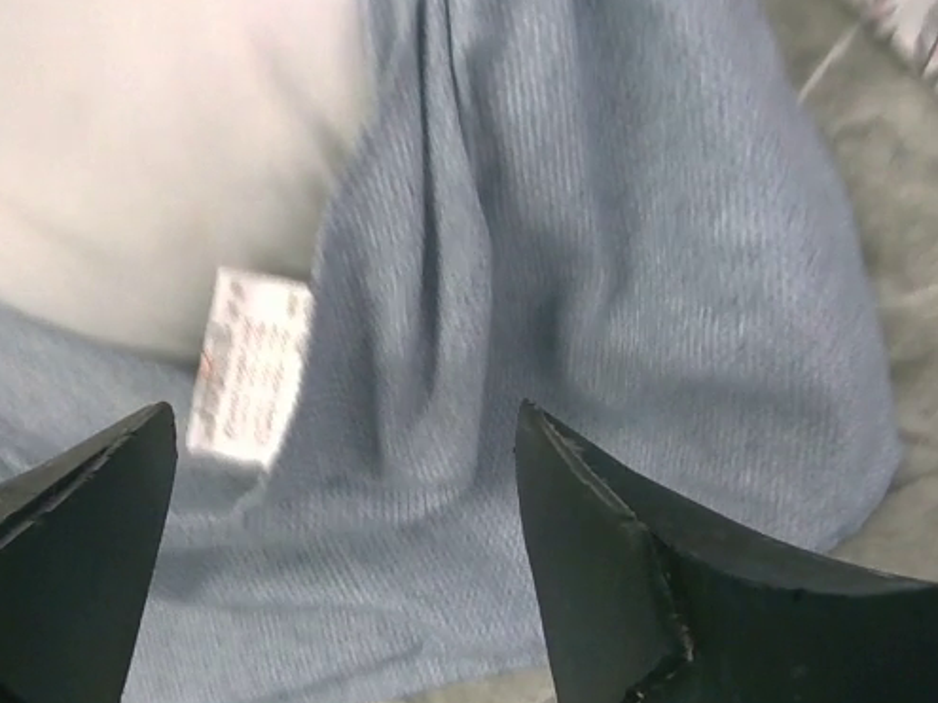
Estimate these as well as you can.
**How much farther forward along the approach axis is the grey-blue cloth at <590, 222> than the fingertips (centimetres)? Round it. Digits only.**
8

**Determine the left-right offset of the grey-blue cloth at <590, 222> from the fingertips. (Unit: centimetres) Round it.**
right 7

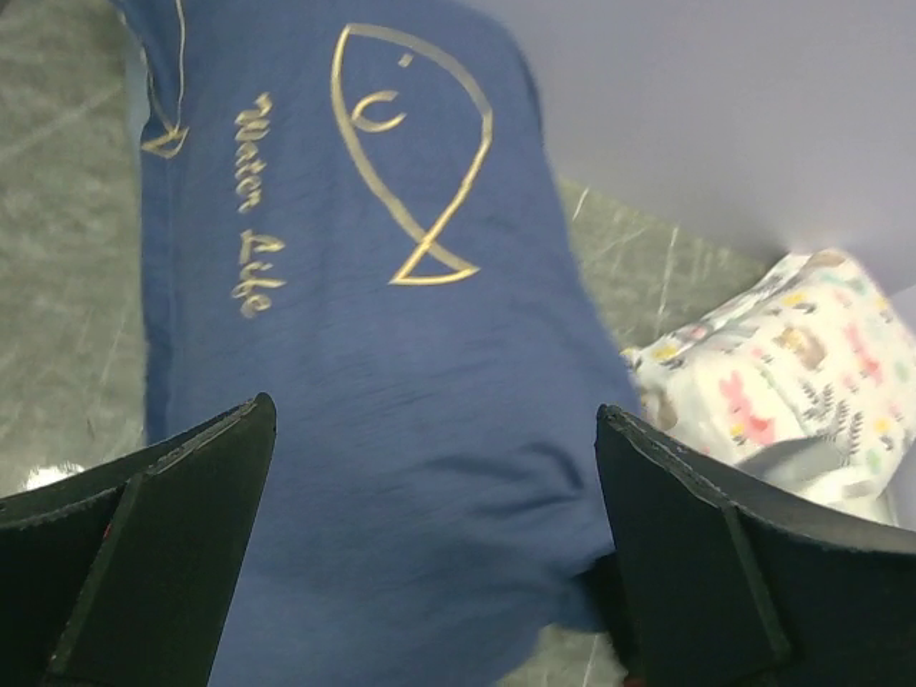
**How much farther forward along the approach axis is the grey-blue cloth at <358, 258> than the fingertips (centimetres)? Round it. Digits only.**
16

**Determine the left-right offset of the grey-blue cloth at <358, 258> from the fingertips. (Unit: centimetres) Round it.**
left 5

